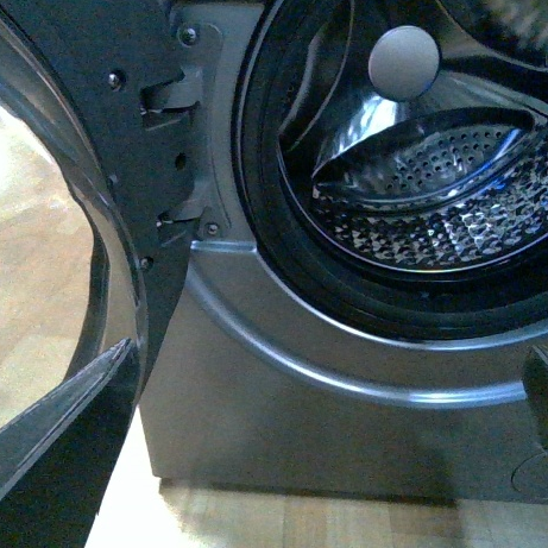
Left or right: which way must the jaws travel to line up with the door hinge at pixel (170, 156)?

Left.

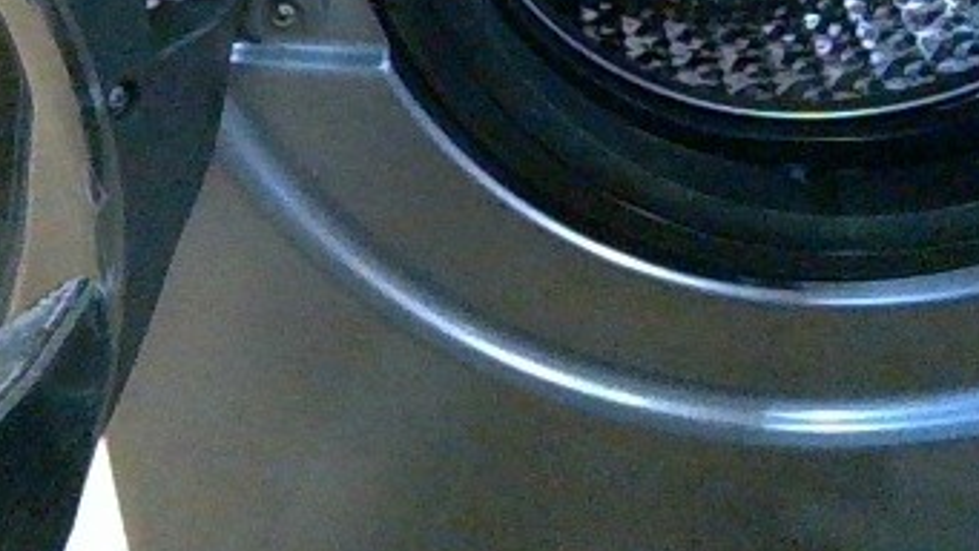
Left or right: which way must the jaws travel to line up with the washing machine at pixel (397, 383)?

Left.

